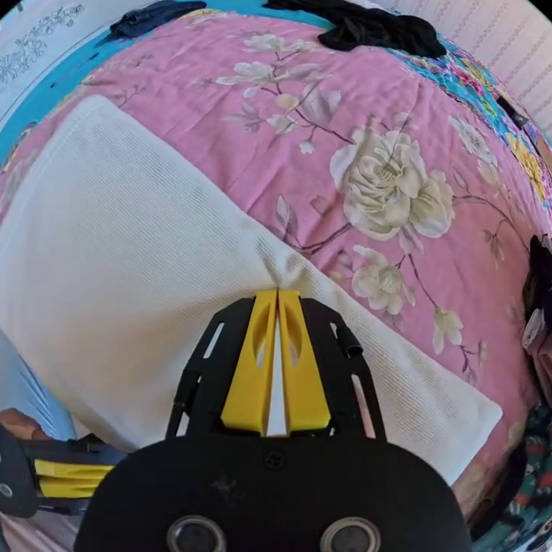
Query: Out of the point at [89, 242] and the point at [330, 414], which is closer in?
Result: the point at [330, 414]
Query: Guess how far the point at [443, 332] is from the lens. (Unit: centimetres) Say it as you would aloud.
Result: sixteen centimetres
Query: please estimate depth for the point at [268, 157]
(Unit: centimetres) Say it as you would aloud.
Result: twenty centimetres
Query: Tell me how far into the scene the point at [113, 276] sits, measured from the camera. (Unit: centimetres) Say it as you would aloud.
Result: fifteen centimetres
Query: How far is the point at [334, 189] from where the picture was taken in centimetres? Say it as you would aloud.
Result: nineteen centimetres
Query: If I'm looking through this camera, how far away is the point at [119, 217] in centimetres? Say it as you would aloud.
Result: sixteen centimetres
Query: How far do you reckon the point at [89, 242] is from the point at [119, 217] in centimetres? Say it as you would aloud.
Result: four centimetres
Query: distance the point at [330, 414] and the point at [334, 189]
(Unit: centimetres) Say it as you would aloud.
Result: nineteen centimetres
